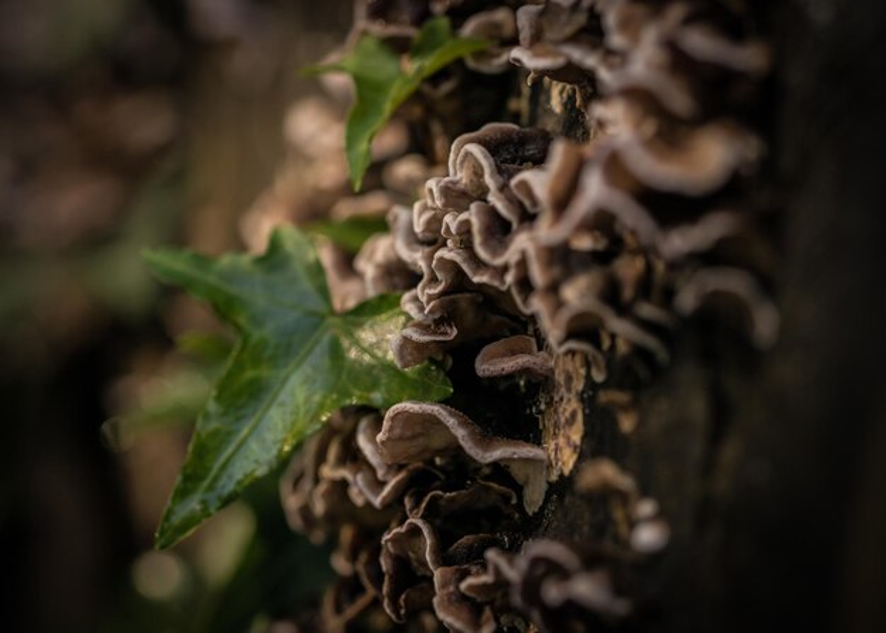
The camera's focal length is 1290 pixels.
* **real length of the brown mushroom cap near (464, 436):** 2.4cm
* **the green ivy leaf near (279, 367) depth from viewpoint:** 20.3cm
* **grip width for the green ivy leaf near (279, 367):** 4.7cm
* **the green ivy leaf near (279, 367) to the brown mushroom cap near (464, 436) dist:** 3.9cm
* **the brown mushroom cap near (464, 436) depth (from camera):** 17.8cm
